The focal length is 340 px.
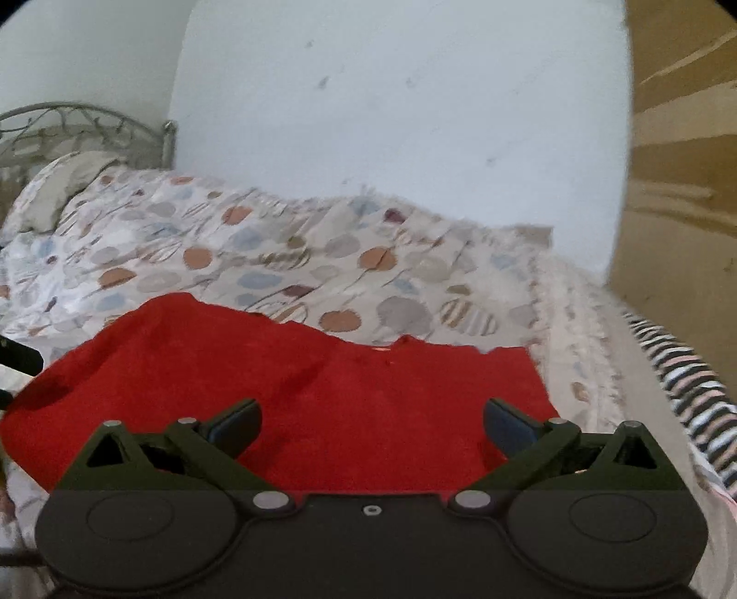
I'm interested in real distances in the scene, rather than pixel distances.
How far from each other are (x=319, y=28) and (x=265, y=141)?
64.6 cm

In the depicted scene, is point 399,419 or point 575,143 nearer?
point 399,419

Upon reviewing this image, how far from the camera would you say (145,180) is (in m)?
0.745

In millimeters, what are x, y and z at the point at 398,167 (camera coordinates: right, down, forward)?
(111, -641, 1371)

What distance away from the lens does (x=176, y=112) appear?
4.945 ft

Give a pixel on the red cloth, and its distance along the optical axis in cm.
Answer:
[295, 392], 25.0 cm

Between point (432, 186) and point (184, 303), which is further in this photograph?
point (432, 186)

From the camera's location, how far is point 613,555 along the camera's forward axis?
0.035 metres

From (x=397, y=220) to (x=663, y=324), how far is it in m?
0.894

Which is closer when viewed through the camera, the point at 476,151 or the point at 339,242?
the point at 339,242

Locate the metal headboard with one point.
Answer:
[83, 119]

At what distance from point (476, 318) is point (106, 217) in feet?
2.567

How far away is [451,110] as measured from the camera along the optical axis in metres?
1.225

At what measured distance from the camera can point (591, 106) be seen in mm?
1038

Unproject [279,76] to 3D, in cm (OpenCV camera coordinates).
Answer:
(-44.9, -117.3, 132.6)

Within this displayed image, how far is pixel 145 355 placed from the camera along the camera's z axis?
0.252 m

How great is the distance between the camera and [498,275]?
0.544 metres

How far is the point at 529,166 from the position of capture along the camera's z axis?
4.009ft

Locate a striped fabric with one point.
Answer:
(682, 383)

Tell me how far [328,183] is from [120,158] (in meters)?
0.910

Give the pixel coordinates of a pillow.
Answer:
(69, 184)
